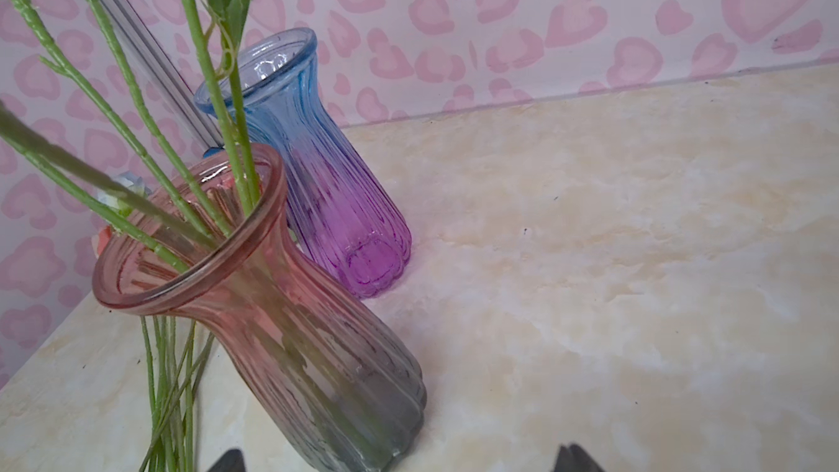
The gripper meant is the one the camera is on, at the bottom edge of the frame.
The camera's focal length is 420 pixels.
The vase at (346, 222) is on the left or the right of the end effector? left
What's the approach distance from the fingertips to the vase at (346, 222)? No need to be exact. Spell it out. two hundred seventy-six millimetres
